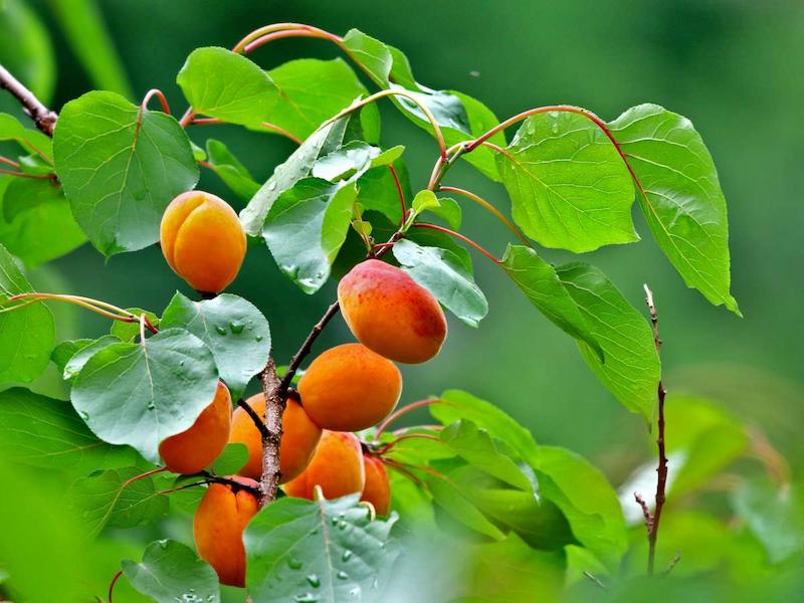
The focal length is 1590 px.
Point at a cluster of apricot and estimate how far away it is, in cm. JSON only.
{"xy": [320, 393], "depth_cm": 56.2}
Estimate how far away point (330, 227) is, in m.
0.525
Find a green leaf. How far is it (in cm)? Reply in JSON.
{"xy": [679, 197], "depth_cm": 61.3}
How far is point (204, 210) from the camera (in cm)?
56.1
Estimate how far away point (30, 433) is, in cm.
56.0
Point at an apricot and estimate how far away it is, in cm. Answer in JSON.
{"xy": [392, 313], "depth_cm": 54.5}
